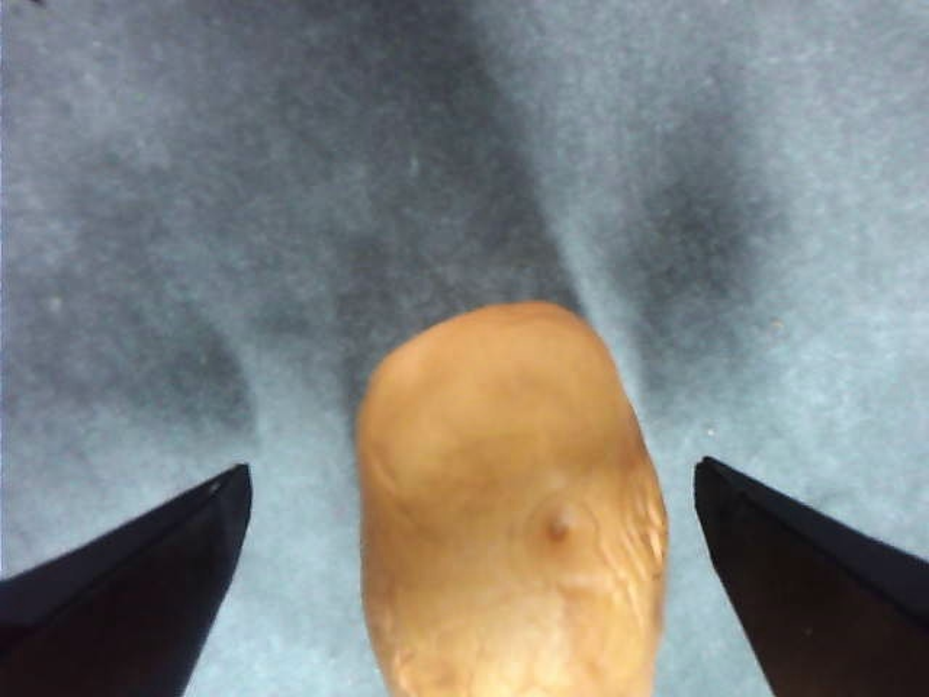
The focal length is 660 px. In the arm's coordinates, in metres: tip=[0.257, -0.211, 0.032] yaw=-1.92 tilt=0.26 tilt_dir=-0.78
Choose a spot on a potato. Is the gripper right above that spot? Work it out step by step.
Potato: pixel (514, 529)
Where the gripper would land: (475, 482)
Gap right in the image ≈ 0.002 m
Gap up in the image ≈ 0.004 m
Image right, in the arm's axes = (cos(yaw), sin(yaw)) = (cos(-1.92), sin(-1.92)) = (-0.342, -0.940)
Image up, in the arm's axes = (-sin(yaw), cos(yaw)) = (0.940, -0.342)
Move = gap right × image right + gap up × image up = 0.002 × (-0.342, -0.940) + 0.004 × (0.940, -0.342) = (0.003, -0.003) m
Target = tip + move = (0.257, -0.211) + (0.003, -0.003) = (0.260, -0.214) m
Distance to move = √(0.003² + (-0.003)²) = 0.004 m
Lined up (within 0.02 m)? 0.004 < 0.02, so yes
